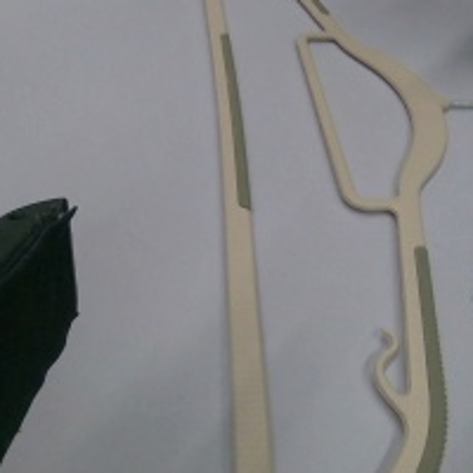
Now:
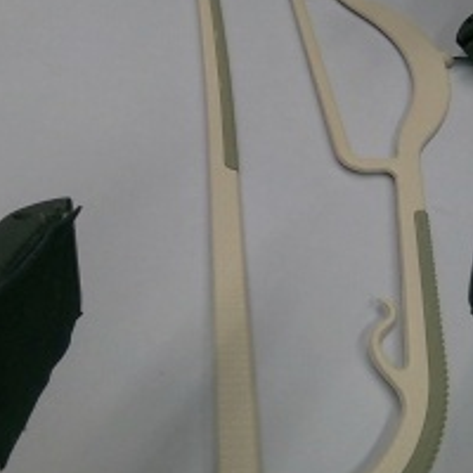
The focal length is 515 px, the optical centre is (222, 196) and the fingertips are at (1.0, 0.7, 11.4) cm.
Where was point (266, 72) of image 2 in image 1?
[275, 116]
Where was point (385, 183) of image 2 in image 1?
[387, 221]
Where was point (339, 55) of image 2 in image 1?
[343, 100]
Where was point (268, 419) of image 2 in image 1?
[280, 441]
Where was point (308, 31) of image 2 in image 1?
[314, 78]
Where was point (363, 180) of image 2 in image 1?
[366, 218]
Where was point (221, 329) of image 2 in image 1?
[236, 359]
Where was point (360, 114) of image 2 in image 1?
[363, 156]
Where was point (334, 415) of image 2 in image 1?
[342, 436]
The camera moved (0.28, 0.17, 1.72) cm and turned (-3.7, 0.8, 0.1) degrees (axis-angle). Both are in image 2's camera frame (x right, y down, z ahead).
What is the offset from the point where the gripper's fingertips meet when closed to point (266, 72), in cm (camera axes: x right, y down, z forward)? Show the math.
Match in image 1: (275, 116)
Lens distortion: small, but the parallax is too slight for a reliable depth
Depth by eye ≈ 25.9 cm
Right of the camera = (x - centre x) × depth / focal length = (266 - 222) × 25.9 / 515 = 2.2 cm
Down from the camera = (y - centre y) × depth / focal length = (72 - 196) × 25.9 / 515 = -6.2 cm
From the fingertips = (right, down, depth) - fingertips = (2.2, -6.2, 25.9) - (1.0, 0.7, 11.4) = (1.2, -6.9, 14.5) cm
Would the fingertips close on that exact spot? no
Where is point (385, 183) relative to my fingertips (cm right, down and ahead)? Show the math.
Match in image 1: (387, 221)
Lens distortion: small
Without the rotation = (387, 221) rotated by (3.7, -0.8, -0.1) degrees = (379, 187)
Shift in x = 379 - 385 = -6 px, too small to triangulate
Depth by eye ≈ 21.4 cm
Right of the camera = (x - centre x) × depth / focal length = (385 - 222) × 21.4 / 515 = 6.8 cm
Down from the camera = (y - centre y) × depth / focal length = (183 - 196) × 21.4 / 515 = -0.5 cm
From the fingertips = (right, down, depth) - fingertips = (6.8, -0.5, 21.4) - (1.0, 0.7, 11.4) = (5.8, -1.2, 10.0) cm
Would the fingertips close on that exact spot? no
